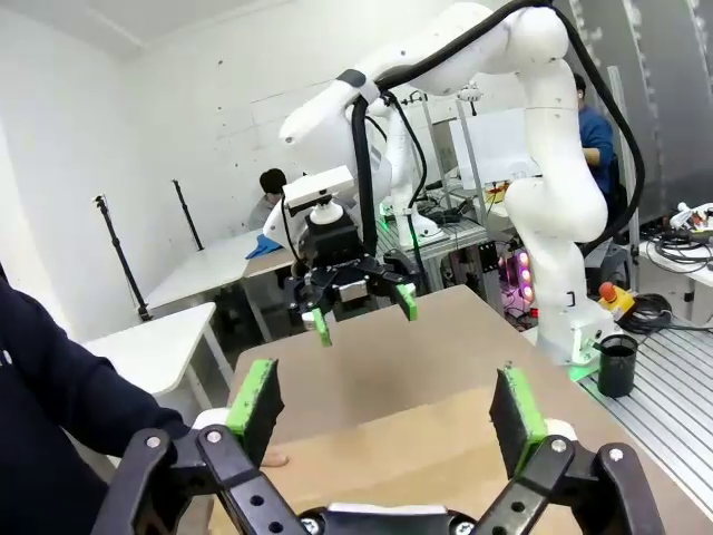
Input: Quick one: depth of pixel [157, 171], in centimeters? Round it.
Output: 280 centimeters.
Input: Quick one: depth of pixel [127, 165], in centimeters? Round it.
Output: I'd estimate 237 centimeters.
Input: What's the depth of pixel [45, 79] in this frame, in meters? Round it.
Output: It's roughly 1.50 meters from the lens.
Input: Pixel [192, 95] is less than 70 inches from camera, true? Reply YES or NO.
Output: NO.
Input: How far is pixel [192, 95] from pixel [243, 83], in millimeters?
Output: Approximately 407 millimeters.
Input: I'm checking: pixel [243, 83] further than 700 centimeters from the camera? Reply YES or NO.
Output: NO.
